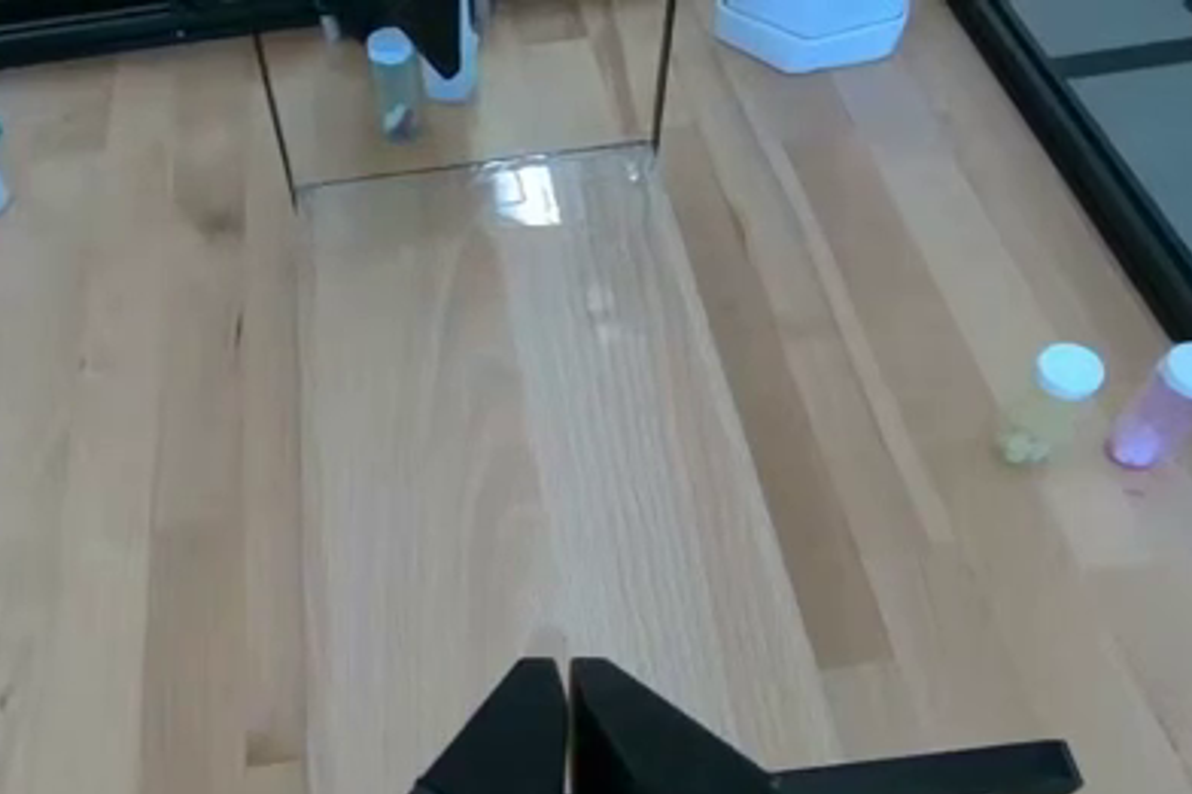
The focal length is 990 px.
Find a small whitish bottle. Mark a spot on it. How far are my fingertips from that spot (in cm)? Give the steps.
Where the fingertips would meet: at (561, 706), depth: about 10.9 cm
Small whitish bottle: at (1035, 424), depth: about 45.1 cm
Forward = object depth - fingertip depth = 45.1 - 10.9 = 34.2 cm
Right of the fingertips: about 25.2 cm
Down from the fingertips: about -7.1 cm
Total distance = sqrt(forward^2 + right^2 + down^2) = sqrt(34.2^2 + 25.2^2 + (-7.1)^2) = 43.1 cm
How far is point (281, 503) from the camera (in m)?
0.488
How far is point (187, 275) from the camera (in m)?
0.581
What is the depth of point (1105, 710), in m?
0.403
